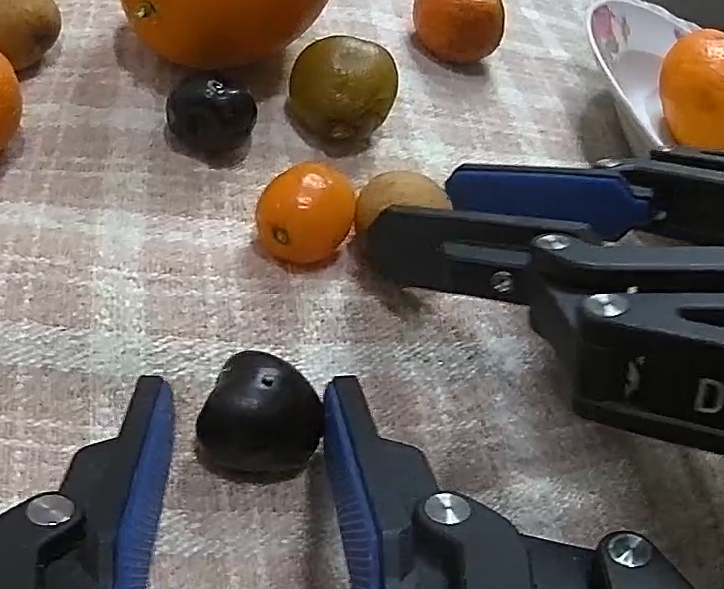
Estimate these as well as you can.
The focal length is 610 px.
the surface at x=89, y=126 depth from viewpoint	15.6 centimetres.
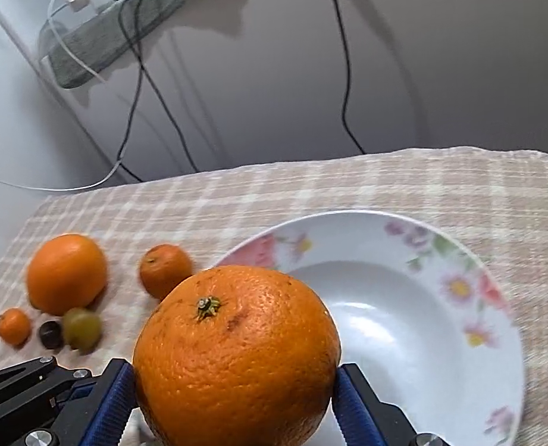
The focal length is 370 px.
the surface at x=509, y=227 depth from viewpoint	18.9 centimetres.
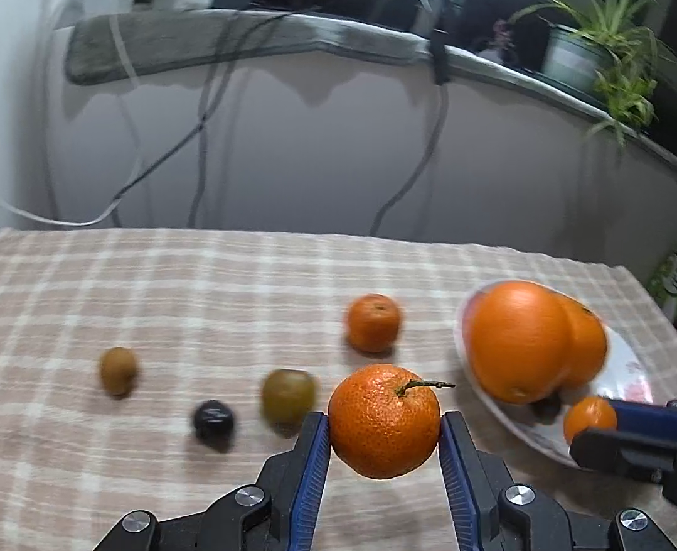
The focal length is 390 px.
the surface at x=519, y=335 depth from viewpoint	18.1 centimetres.
